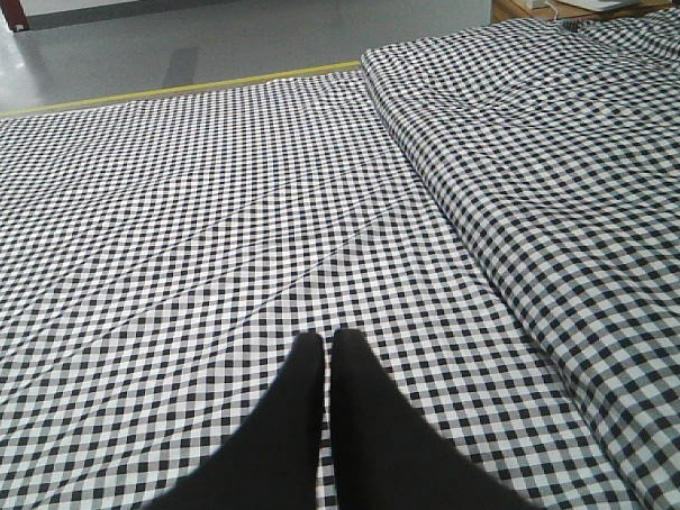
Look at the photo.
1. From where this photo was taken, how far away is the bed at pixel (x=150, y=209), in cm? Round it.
about 97 cm
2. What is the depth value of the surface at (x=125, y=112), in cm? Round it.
about 136 cm
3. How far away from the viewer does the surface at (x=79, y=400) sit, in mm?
about 644 mm
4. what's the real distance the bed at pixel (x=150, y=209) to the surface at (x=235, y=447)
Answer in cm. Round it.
about 96 cm
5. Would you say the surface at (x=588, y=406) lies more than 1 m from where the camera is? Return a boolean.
false
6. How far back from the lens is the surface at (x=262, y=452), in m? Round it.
about 0.07 m
